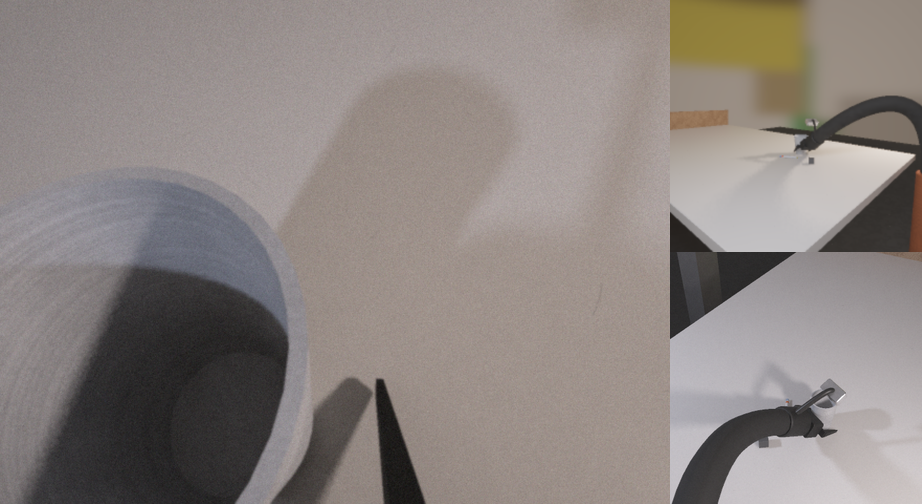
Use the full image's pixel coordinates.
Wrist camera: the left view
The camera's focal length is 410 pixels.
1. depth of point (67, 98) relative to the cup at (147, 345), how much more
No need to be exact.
11 cm
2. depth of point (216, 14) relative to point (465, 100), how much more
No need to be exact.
5 cm
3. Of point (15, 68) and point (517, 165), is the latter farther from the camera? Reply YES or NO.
NO
